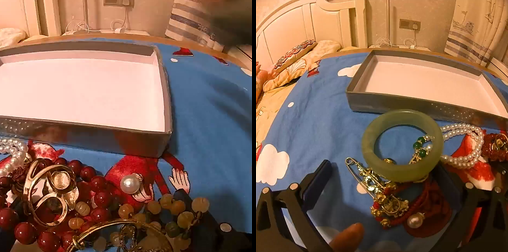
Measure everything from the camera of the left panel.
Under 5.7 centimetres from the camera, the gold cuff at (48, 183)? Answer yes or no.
No.
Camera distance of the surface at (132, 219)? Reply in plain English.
8.7 centimetres or so.
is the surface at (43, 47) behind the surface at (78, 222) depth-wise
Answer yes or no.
Yes.
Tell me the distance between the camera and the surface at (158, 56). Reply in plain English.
It's 20.6 centimetres away.
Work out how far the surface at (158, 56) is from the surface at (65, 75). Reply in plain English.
Estimated: 12.5 centimetres.
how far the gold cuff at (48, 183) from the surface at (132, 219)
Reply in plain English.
~6.0 centimetres
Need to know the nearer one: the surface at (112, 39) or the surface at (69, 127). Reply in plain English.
The surface at (69, 127) is in front.
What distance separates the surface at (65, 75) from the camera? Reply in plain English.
That's 20.6 centimetres.
